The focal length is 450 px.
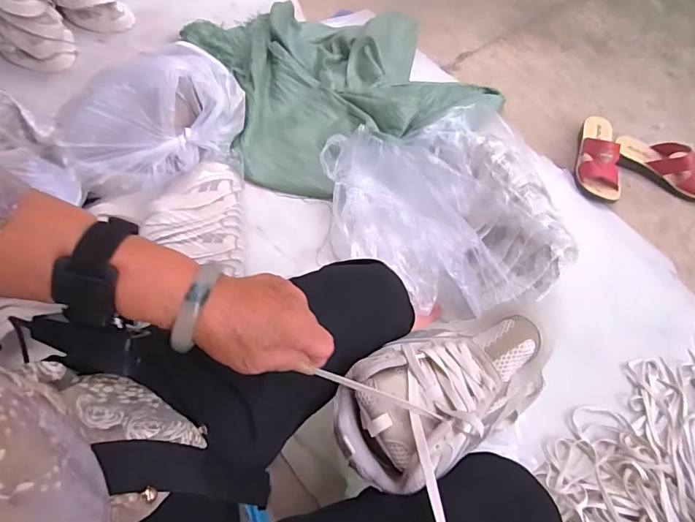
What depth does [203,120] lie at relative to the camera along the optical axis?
2.812ft

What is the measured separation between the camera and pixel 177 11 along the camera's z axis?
1317mm

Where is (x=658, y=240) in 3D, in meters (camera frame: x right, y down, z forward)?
(0.656, -0.042, 0.948)

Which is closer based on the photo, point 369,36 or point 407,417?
point 407,417

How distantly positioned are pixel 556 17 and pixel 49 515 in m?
1.52

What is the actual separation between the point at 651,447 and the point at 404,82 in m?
0.91

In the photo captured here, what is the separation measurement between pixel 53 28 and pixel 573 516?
5.054 ft

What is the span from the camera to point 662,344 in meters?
0.83

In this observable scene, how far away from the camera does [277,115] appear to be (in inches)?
43.89

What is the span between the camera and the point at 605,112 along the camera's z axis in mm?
1131

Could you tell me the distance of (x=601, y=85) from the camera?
117.5cm

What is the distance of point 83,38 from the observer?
1.23 m

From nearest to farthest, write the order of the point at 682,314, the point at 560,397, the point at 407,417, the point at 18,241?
the point at 18,241, the point at 407,417, the point at 560,397, the point at 682,314

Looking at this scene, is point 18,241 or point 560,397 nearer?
point 18,241

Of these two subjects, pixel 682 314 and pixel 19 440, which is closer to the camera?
pixel 19 440

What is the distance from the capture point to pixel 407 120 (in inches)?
39.32

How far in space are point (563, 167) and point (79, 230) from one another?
1002mm

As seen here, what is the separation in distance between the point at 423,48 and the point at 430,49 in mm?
19

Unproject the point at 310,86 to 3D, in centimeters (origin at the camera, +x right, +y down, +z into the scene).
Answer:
(-9.1, -43.0, 111.2)

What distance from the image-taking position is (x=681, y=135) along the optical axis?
1.09m

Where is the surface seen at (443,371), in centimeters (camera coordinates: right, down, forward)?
(8.1, 9.3, 38.0)

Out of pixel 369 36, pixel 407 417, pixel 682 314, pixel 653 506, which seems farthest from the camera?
pixel 369 36

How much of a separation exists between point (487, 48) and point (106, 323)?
120.9 centimetres
